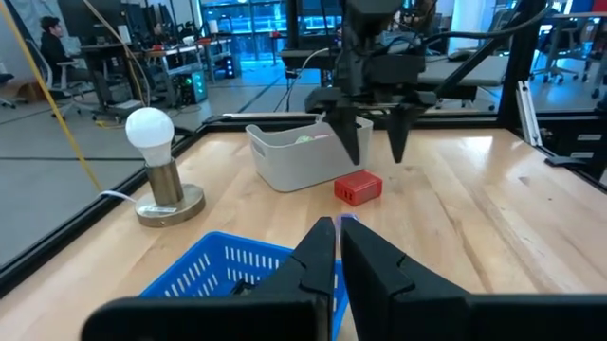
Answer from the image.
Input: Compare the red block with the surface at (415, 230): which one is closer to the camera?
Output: The surface at (415, 230)
